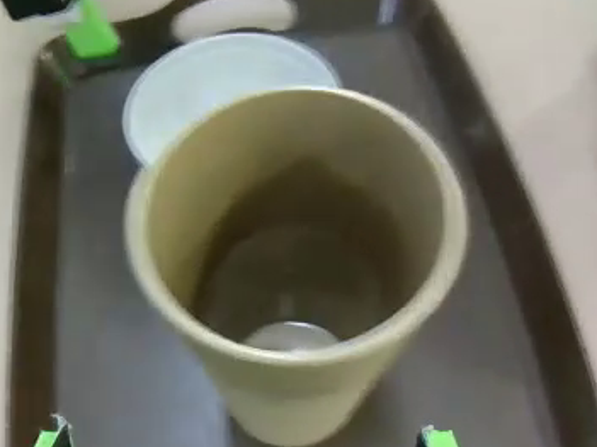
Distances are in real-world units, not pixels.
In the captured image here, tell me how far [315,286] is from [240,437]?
84mm

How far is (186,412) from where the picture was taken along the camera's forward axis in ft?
0.950

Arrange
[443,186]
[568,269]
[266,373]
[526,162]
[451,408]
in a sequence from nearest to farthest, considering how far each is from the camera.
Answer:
[266,373] → [443,186] → [451,408] → [568,269] → [526,162]

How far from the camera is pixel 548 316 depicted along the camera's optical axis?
0.305 meters

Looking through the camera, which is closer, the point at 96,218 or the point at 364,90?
the point at 96,218

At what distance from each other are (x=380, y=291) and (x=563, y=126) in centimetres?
23.5

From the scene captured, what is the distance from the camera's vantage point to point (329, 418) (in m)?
0.227

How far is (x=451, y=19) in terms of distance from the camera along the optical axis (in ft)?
1.472

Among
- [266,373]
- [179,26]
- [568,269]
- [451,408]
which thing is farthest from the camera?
[179,26]

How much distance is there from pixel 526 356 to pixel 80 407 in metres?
0.232

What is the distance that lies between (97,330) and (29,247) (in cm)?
6.4

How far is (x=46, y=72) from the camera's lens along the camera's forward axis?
0.397 m

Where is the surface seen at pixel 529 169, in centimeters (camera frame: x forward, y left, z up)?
(37.3, -14.7, 3.6)

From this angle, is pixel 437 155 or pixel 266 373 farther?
pixel 437 155

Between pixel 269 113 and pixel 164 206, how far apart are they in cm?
4.4

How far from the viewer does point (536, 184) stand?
14.43 inches

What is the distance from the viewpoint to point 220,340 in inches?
5.56

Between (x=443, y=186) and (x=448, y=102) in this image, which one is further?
(x=448, y=102)

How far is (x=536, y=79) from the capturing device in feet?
1.367

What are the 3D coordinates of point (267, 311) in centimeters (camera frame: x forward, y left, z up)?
(28.4, 1.4, -4.1)

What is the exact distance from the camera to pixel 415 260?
193mm

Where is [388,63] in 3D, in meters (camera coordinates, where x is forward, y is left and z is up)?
(0.416, -0.063, 0.111)

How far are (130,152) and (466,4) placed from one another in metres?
0.285
